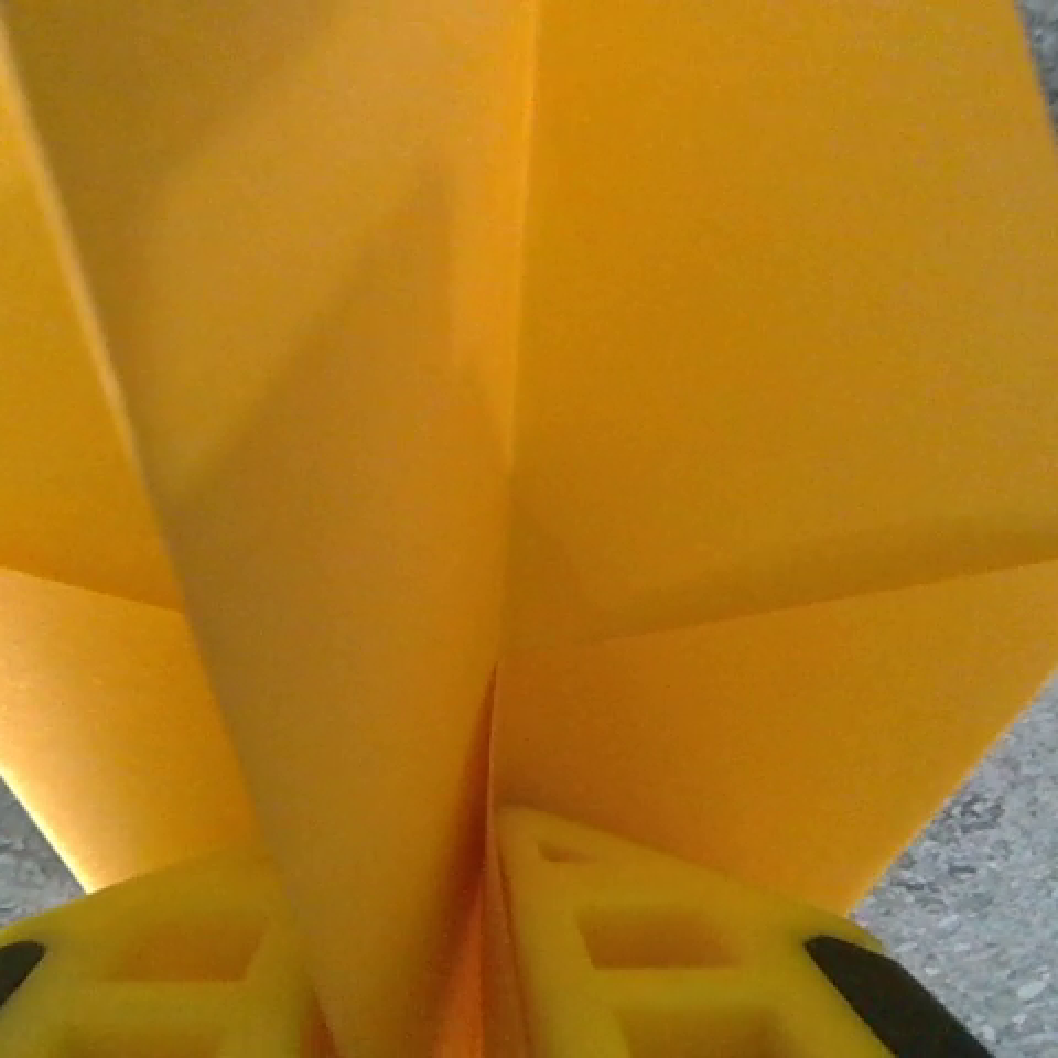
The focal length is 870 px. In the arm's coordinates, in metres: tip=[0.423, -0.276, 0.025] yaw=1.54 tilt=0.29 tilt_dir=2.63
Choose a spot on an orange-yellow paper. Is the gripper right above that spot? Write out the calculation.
Orange-yellow paper: at (364, 386)
Spot straight below the gripper: (419, 855)
Gap right in the picture ≈ -0.008 m
Gap up in the picture ≈ 0.051 m
Picture right, in the arm's axes = (cos(yaw), sin(yaw)) = (cos(1.54), sin(1.54)) = (0.031, 1.000)
Picture up, in the arm's axes = (-sin(yaw), cos(yaw)) = (-1.000, 0.031)
Move = gap right * picture right + gap up * picture up = -0.008 * (0.031, 1.000) + 0.051 * (-1.000, 0.031) = (-0.051, -0.006) m
Goal = tip + move = (0.423, -0.276) + (-0.051, -0.006) = (0.372, -0.282) m
Distance to move = sqrt((-0.051)^2 + (-0.006)^2) = 0.051 m
Lined up (within 0.02 m)? 0.051 >= 0.02, so no
